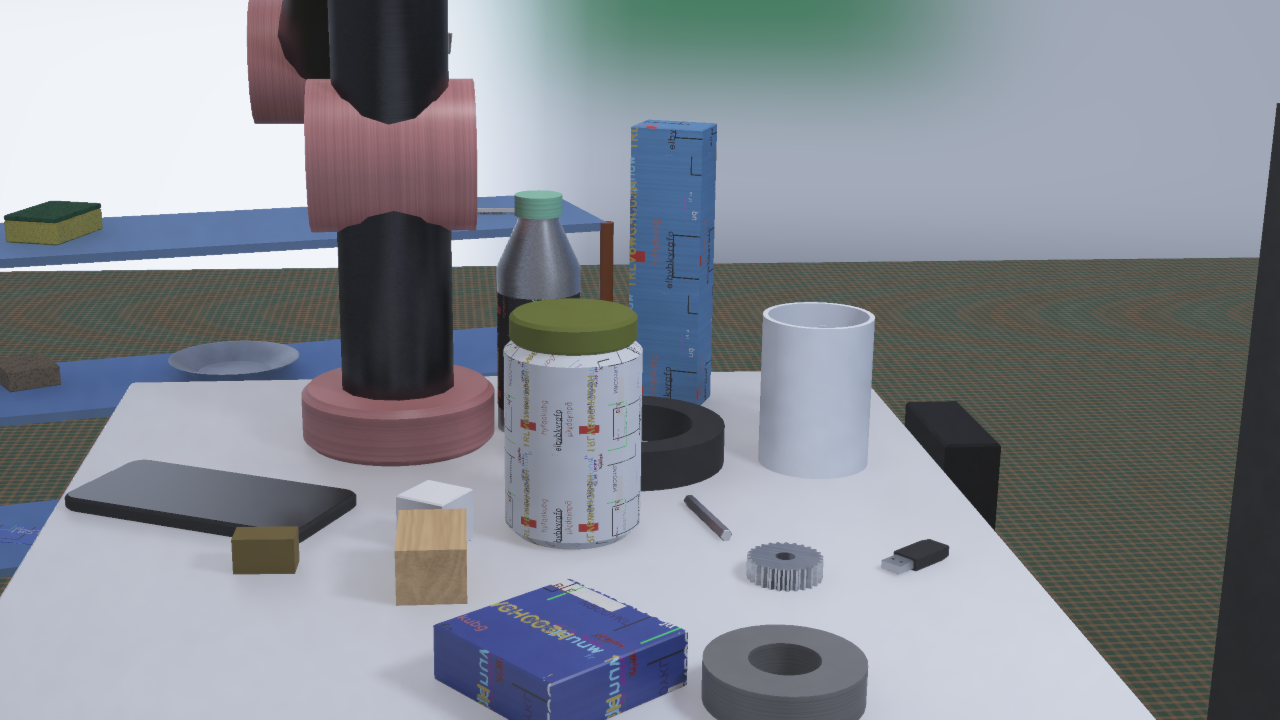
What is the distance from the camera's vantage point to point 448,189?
1001 millimetres

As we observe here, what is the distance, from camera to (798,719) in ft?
2.310

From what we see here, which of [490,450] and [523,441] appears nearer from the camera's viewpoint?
[523,441]

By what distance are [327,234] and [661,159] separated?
108.4 cm

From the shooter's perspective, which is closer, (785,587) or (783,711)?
(783,711)

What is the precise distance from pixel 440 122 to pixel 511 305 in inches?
5.16

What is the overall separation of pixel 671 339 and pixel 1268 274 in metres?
0.463

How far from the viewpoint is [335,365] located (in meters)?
2.231

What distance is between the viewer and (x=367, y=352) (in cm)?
103.4

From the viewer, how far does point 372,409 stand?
1021 millimetres

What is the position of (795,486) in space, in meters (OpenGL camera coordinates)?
(0.092, -0.074, -1.004)

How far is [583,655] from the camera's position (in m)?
0.718

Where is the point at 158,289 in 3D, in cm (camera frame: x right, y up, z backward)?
(-144.4, 21.1, -511.2)

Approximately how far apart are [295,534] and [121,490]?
5.78 inches

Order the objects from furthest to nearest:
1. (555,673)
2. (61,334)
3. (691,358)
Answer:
(61,334) > (691,358) > (555,673)

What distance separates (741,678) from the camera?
0.717 meters

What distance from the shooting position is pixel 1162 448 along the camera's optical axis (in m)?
3.780
